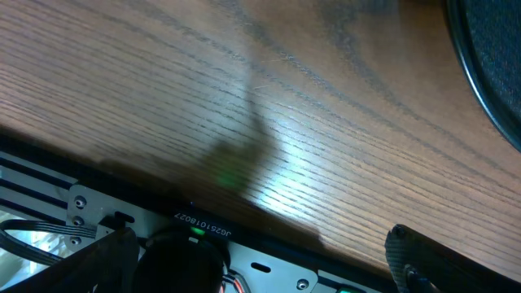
Question: Is the pebbled round black tray located at (483, 20) leftwards compared to the claw? Yes or no?
Answer: no

Question: Moving forward 4.3cm along where it's aimed, does the hand stay short of the pebbled round black tray located at (483, 20)? Yes or no?
Answer: yes

Question: Give the up/down error between the gripper's forward axis and the pebbled round black tray located at (483, 20), measured in the wrist camera view. In cm, please. No need to be exact.
Answer: 7cm up

